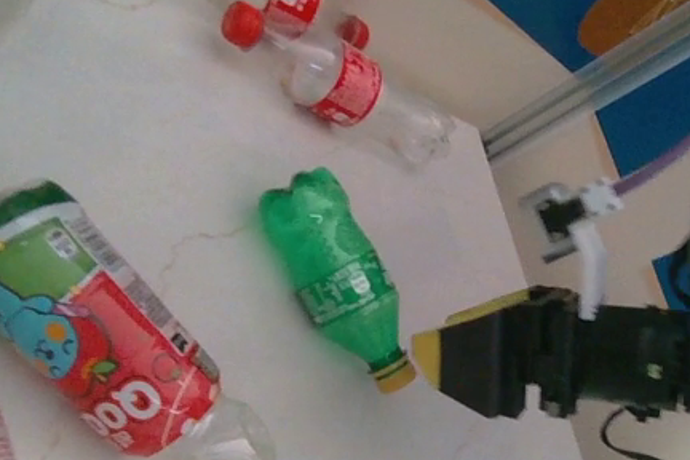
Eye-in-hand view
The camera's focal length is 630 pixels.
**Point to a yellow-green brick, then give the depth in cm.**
I can't answer that: there isn't a yellow-green brick in the photo.

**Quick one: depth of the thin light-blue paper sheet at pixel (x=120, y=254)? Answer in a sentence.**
I'd need a view that shows the thin light-blue paper sheet, and this one doesn't.

**Do you see a green bottle anywhere? Yes or no?**
Yes

